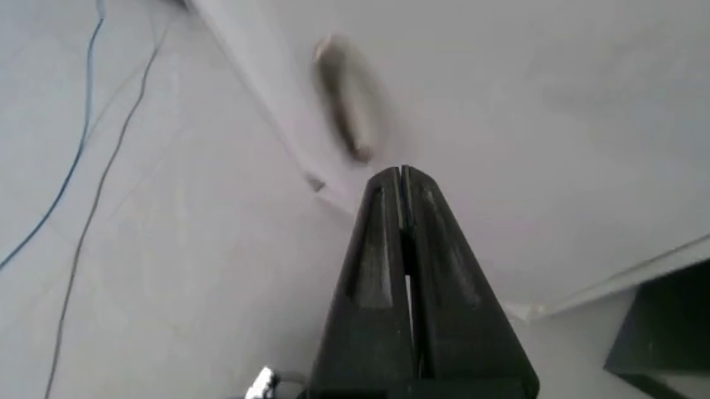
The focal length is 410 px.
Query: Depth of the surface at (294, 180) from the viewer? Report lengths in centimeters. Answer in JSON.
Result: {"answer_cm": 109.1}
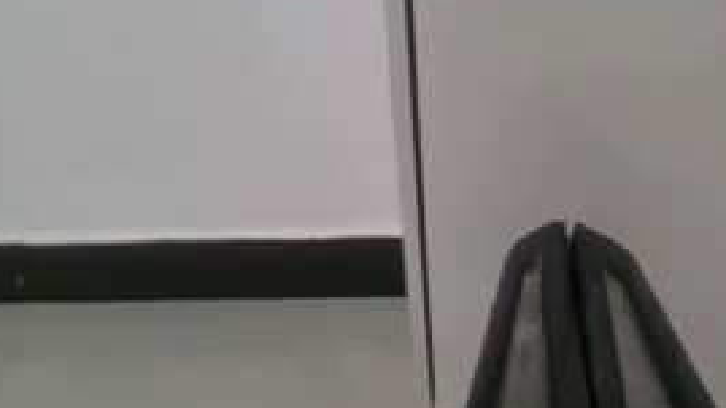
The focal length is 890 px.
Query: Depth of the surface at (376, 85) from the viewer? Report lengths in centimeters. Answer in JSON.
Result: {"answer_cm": 82.5}
